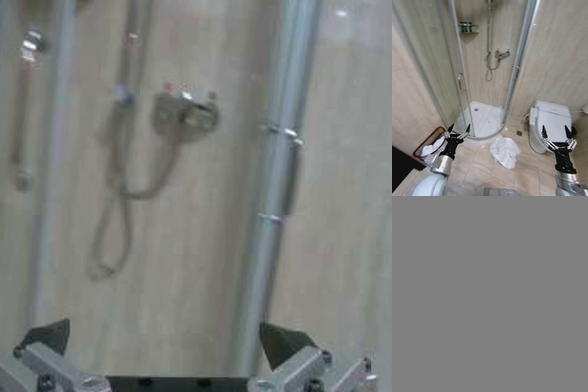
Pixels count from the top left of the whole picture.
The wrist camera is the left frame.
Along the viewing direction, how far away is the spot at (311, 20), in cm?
~93.3 centimeters
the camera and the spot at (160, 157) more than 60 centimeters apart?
yes
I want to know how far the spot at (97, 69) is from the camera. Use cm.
~134.4 centimeters
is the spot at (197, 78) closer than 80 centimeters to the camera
no
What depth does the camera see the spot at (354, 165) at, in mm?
~1361 millimeters
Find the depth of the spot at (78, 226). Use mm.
~1369 millimeters
